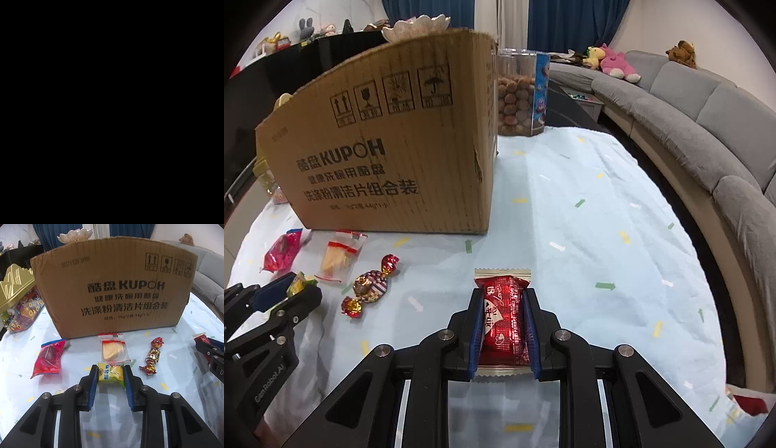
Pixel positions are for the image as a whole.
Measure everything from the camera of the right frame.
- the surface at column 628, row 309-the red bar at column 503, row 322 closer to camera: the red bar at column 503, row 322
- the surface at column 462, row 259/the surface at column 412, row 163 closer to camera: the surface at column 412, row 163
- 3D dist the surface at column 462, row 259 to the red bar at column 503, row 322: 7.6 cm
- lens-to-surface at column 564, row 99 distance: 52.4 cm
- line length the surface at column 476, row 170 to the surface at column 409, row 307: 10.6 cm
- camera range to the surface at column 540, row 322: 8.3 cm
